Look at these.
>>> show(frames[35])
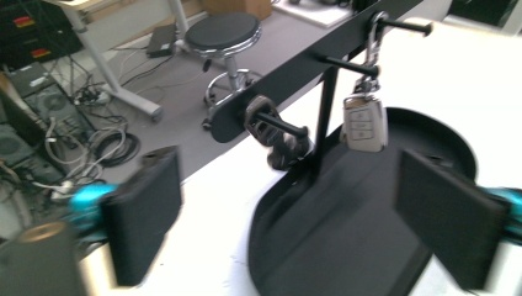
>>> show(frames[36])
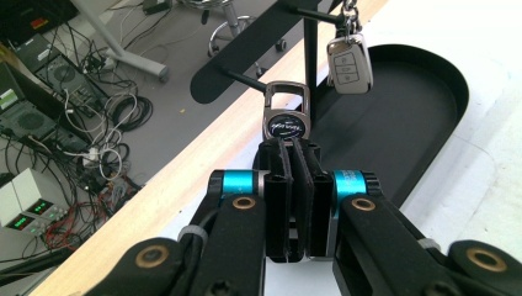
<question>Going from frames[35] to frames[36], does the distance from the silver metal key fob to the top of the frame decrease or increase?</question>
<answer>decrease</answer>
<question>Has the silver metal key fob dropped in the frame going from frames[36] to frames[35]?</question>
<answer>yes</answer>
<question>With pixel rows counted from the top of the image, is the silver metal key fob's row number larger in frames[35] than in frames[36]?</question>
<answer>yes</answer>
